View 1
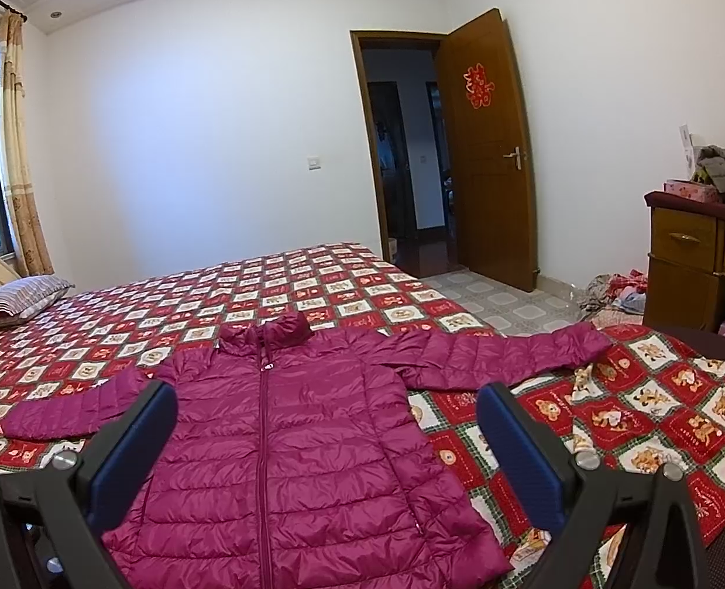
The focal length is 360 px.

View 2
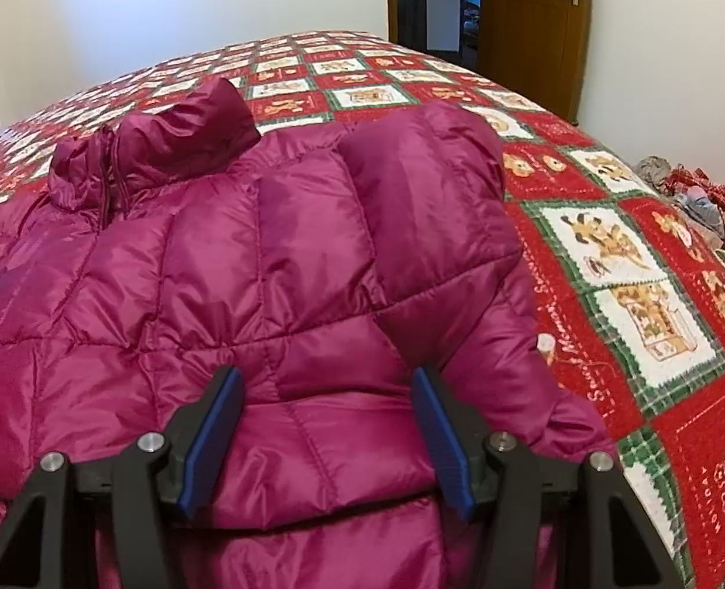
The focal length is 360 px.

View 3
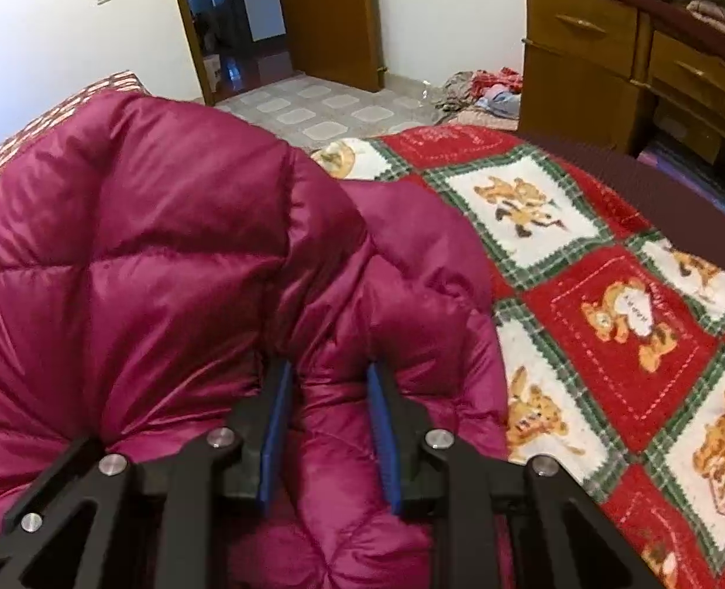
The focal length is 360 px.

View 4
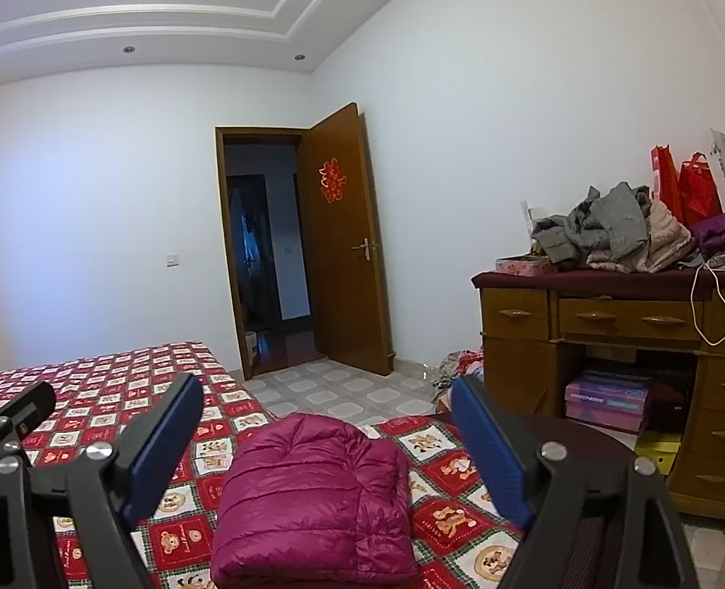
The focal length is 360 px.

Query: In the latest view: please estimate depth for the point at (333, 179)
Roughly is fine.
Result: Its depth is about 2.6 m.
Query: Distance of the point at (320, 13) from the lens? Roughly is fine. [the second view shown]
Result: About 1.5 m from the camera.
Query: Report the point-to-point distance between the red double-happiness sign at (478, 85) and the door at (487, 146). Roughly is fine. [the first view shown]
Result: Around 0.5 m, point to point.
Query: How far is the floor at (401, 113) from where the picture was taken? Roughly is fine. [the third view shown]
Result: Close to 1.6 m.
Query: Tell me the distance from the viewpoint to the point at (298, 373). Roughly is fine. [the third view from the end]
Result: It's about 0.1 m away.
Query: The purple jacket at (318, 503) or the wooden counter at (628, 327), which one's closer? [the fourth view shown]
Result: The nearer one is the purple jacket.
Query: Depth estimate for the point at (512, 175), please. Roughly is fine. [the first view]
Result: Somewhere near 2.2 m.
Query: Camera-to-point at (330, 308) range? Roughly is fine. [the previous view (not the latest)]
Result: The depth is 0.1 m.
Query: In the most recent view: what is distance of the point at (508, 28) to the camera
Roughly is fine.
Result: Somewhere near 1.3 m.
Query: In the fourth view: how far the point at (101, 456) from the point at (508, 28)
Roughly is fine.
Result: I get 1.9 m.
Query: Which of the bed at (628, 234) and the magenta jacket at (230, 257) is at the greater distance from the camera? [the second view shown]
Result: Probably the bed.
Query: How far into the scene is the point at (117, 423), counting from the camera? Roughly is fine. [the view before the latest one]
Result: Maybe 0.1 m.
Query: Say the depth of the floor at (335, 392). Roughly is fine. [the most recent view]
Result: 2.3 m from the camera.
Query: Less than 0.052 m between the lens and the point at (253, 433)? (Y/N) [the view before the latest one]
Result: N
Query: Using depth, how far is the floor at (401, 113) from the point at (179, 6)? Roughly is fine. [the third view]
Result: Roughly 1.5 m.
